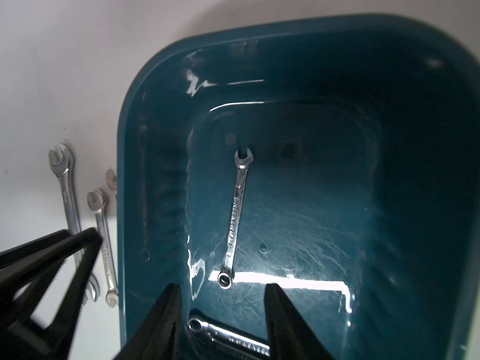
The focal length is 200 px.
Question: For alignment with the big wrench located at column 97, row 198, would you move the gripper left or right?
Answer: left

Question: Robot self-check: advance 100 mm in gripper direction; still short of the big wrench located at column 97, row 198? Reply YES or NO.
Answer: YES

